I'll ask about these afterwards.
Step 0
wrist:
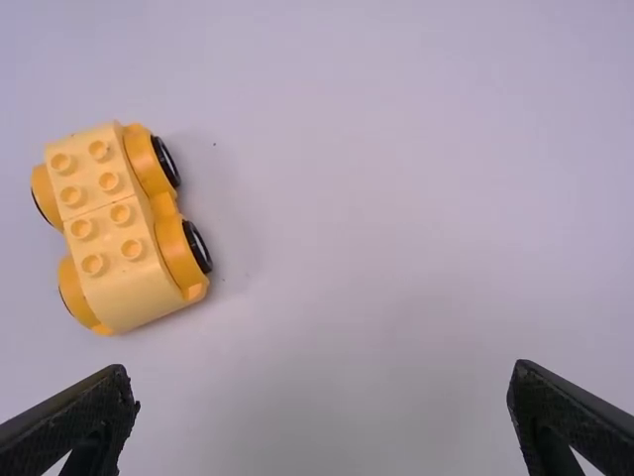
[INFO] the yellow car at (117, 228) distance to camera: 15.7 centimetres.
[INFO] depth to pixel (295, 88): 22.2 centimetres.
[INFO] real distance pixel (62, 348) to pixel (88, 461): 12.2 centimetres.
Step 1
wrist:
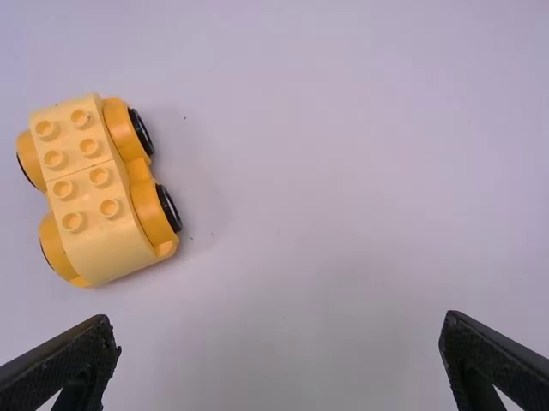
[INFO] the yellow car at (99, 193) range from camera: 14.8 centimetres.
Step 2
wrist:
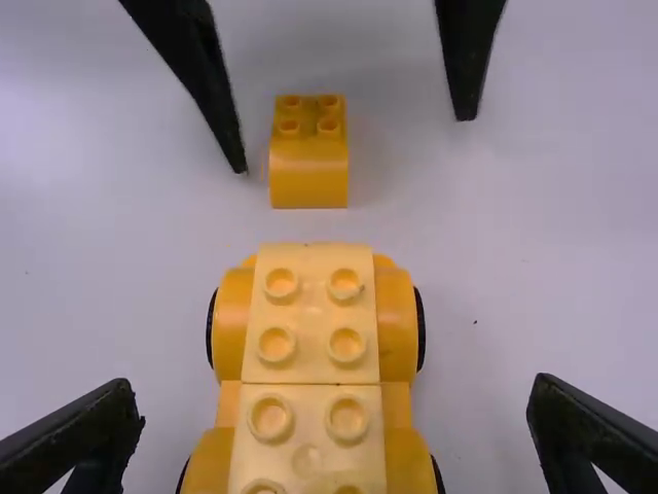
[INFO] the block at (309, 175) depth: 15.9 centimetres.
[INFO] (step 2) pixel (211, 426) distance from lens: 12.0 centimetres.
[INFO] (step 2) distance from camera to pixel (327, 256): 10.9 centimetres.
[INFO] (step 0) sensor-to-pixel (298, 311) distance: 18.9 centimetres.
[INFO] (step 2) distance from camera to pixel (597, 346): 13.3 centimetres.
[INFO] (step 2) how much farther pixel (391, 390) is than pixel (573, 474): 2.5 centimetres.
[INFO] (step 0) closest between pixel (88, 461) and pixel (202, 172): Pixel (88, 461).
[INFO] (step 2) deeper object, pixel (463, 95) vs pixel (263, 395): Pixel (463, 95).
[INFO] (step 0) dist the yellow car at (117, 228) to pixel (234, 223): 5.8 centimetres.
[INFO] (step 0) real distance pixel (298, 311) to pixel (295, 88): 12.6 centimetres.
